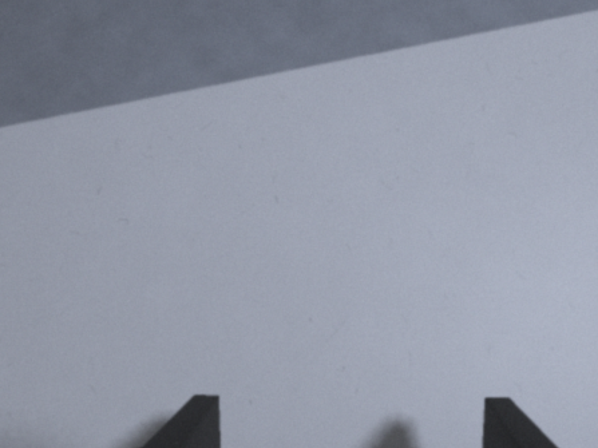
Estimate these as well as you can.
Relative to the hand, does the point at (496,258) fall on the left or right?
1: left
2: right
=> 2: right
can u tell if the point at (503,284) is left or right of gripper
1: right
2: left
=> 1: right
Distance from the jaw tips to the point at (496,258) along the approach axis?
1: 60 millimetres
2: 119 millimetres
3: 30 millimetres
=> 1: 60 millimetres
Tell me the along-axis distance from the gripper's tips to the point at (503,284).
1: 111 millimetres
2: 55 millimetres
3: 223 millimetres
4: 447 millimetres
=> 2: 55 millimetres
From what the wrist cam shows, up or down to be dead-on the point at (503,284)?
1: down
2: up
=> 2: up
